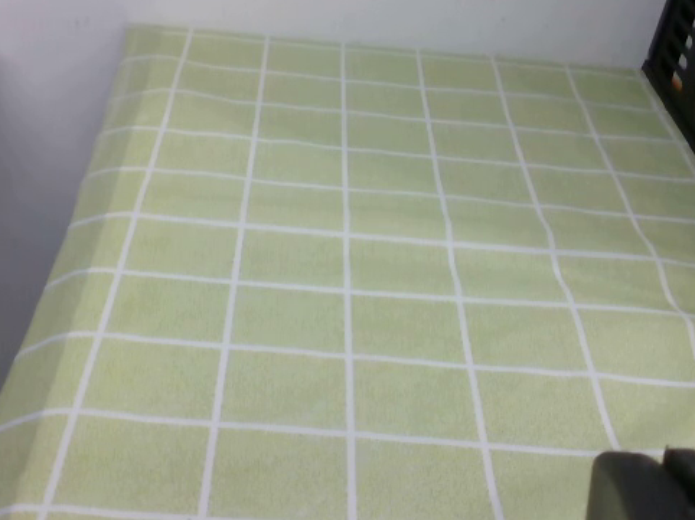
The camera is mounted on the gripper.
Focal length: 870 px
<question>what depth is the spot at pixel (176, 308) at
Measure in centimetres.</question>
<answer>36 centimetres.</answer>
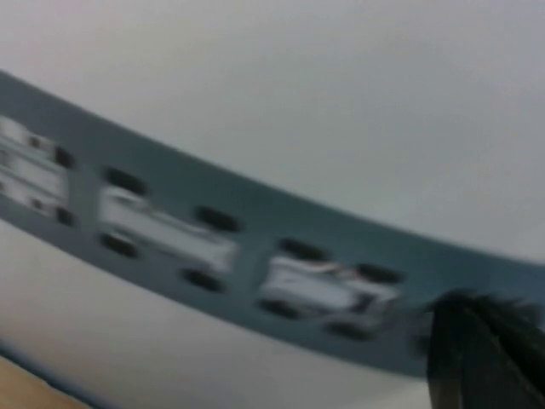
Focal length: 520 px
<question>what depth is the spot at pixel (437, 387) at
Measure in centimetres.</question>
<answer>11 centimetres.</answer>
